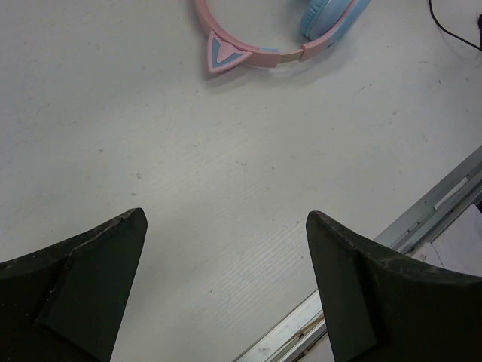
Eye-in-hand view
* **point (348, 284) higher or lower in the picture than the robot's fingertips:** lower
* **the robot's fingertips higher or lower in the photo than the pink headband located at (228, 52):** lower
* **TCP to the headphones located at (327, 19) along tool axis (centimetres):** 27.0
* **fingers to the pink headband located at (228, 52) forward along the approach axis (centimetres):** 23.7
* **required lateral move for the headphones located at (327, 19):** right
